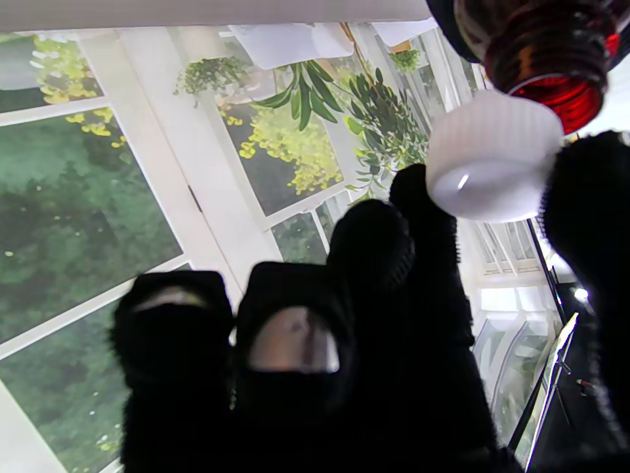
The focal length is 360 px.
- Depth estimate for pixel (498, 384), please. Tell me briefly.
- It's 102.9 cm away.
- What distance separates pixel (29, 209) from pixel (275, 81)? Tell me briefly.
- Close to 39.0 cm.
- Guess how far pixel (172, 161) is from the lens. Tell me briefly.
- About 47.9 cm.
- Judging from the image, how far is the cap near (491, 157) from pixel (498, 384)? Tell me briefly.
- Somewhere around 116.5 cm.
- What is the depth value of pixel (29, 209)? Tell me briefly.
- I'd estimate 38.0 cm.
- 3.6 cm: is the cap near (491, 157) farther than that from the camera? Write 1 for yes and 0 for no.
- 1
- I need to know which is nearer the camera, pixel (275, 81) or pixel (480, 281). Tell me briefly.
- Going with pixel (275, 81).
